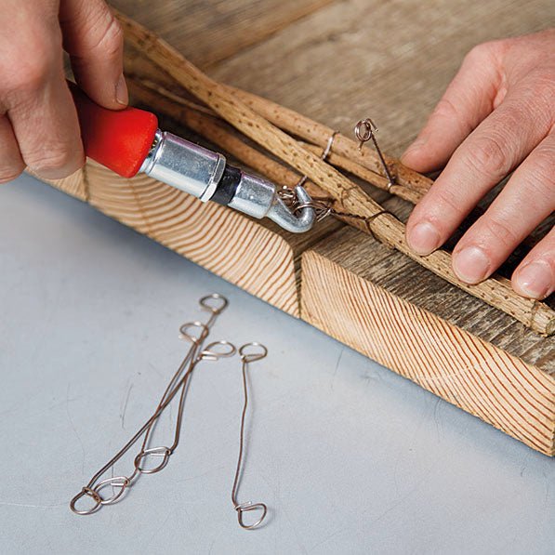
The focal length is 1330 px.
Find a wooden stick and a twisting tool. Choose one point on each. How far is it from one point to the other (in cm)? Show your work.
Wooden stick: at (310, 147), depth: about 58.4 cm
Twisting tool: at (179, 164), depth: about 51.3 cm
Gap across the image: about 5.4 cm
Depth gap = 58.4 - 51.3 = 7.1 cm
Distance = sqrt(gap across the image^2 + depth gap^2) = sqrt(5.4^2 + 7.1^2) = 8.9 cm
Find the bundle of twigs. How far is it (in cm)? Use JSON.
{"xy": [310, 162], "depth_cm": 56.1}
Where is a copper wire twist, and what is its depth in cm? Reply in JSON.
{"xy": [165, 402], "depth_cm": 54.7}
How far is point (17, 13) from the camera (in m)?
0.468
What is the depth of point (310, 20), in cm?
70.3
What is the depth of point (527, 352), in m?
0.499
